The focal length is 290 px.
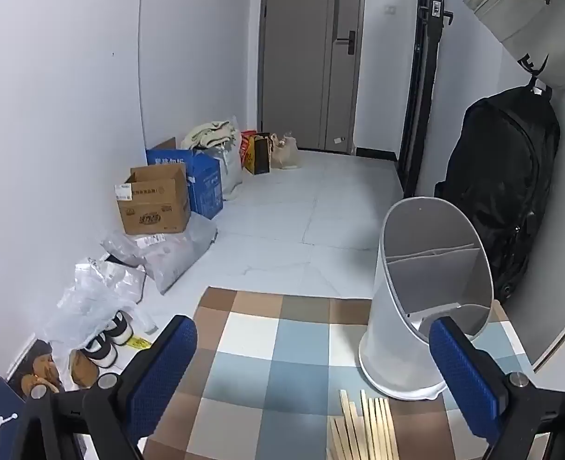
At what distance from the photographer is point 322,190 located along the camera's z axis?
1709 mm

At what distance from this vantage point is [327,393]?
0.253 metres

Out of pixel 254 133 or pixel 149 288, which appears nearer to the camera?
pixel 149 288

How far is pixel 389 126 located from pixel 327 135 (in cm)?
54.5

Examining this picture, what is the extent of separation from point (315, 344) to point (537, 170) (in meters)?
0.400

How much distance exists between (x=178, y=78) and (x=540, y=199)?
157.1 cm

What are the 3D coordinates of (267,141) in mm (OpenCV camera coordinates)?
(-108, -587, 1852)

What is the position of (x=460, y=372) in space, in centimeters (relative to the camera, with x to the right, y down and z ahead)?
(5.4, 4.4, 6.8)

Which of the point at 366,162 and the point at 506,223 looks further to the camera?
the point at 366,162

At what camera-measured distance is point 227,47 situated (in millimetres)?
1724

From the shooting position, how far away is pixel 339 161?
2.202 metres

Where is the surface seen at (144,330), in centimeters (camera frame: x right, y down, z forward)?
(-43.8, 30.4, 78.0)

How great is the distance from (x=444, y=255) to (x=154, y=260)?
927 mm

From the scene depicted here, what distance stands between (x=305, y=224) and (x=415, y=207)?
1.129m

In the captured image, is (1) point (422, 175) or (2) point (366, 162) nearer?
(1) point (422, 175)

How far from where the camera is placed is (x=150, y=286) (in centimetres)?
97.1

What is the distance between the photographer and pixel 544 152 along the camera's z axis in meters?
0.284

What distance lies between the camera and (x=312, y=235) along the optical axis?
1.284 meters

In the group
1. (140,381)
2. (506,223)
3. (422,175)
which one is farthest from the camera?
(422,175)

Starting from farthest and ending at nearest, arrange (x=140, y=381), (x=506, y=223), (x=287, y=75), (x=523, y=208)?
(x=287, y=75)
(x=506, y=223)
(x=523, y=208)
(x=140, y=381)

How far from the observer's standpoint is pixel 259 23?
193.1 centimetres

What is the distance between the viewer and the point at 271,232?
51.08 inches

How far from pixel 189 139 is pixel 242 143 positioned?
56.7 centimetres
